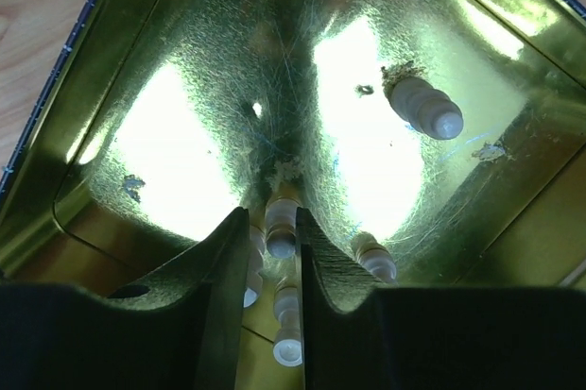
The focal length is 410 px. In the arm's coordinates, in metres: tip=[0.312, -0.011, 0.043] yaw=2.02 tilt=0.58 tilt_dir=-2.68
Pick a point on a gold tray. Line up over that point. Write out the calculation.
Gold tray: pixel (237, 34)
Going straight down, the gripper lands at: (274, 196)
Offset right in the picture ≈ -0.013 m
Offset up in the picture ≈ 0.064 m
Picture right, in the arm's axes = (cos(yaw), sin(yaw)) = (cos(2.02), sin(2.02)) = (-0.434, 0.901)
Picture up, in the arm's axes = (-sin(yaw), cos(yaw)) = (-0.901, -0.434)
Move = offset right * picture right + offset up * picture up = -0.013 * (-0.434, 0.901) + 0.064 * (-0.901, -0.434) = (-0.052, -0.039) m
Target = tip + move = (0.312, -0.011) + (-0.052, -0.039) = (0.260, -0.050) m
Distance to move = sqrt((-0.052)^2 + (-0.039)^2) = 0.065 m
Lined up already (within 0.02 m)? 0.065 >= 0.02, so no
